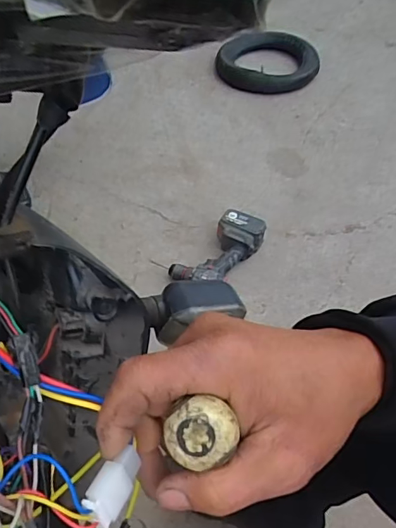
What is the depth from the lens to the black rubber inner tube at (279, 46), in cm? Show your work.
Edges: (214, 63), (320, 63)
True size across the view: about 38.6 cm
Apparent size = 320 - 214 = 106 px
Focal length: about 470 px
Distance from the camera = focal length * true size / apparent size = 470 * 38.6 / 106 = 171.2 cm
